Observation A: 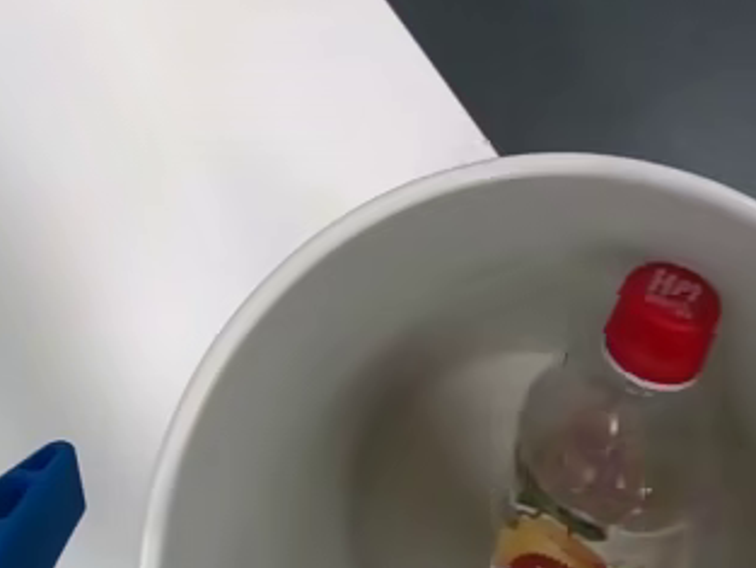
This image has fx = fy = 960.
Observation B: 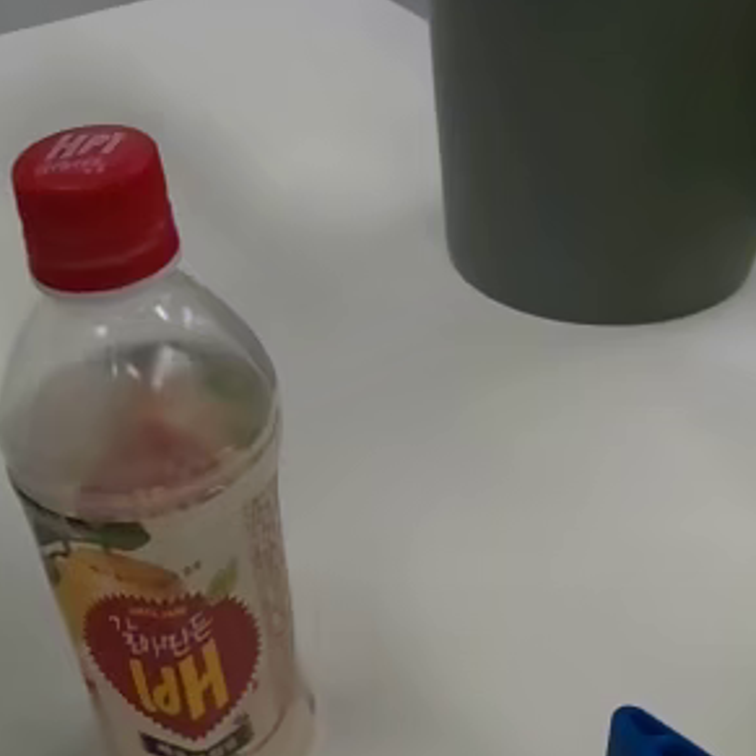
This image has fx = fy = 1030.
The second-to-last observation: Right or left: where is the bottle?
right
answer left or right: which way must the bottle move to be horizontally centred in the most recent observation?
right
